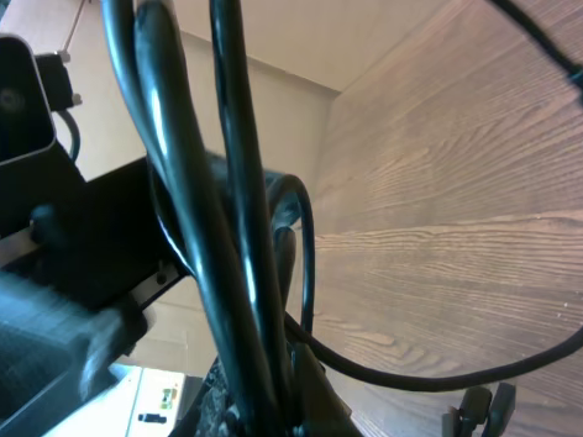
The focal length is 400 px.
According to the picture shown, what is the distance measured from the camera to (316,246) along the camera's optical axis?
0.926 m

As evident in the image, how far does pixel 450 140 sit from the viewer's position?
0.552 m

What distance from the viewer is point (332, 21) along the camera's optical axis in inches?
29.83

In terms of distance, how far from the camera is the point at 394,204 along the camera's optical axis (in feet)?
2.130

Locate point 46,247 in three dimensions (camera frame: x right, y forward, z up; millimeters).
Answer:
(-92, 148, -11)

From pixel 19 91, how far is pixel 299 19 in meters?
0.729

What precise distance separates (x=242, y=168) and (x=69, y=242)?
110mm

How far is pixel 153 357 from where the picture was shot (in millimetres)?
905

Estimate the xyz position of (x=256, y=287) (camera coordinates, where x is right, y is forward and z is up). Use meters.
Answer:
(-0.007, 0.076, -0.013)

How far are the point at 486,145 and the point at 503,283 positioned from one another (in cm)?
17.1

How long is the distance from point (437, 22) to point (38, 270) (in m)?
0.694

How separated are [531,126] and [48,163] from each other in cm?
44.8

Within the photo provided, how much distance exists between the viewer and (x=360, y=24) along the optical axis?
29.38 inches

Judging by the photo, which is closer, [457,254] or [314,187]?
[457,254]

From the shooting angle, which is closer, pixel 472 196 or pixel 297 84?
pixel 472 196

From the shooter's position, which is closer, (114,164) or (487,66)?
(487,66)

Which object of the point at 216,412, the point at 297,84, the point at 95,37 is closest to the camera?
the point at 216,412

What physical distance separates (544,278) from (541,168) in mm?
111

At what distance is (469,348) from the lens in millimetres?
434

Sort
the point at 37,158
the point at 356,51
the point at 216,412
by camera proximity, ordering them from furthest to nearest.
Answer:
1. the point at 356,51
2. the point at 37,158
3. the point at 216,412

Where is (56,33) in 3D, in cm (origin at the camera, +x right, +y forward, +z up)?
(-53.1, 88.3, 41.7)

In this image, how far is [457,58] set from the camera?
0.582 m

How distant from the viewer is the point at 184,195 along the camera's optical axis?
2.42 inches
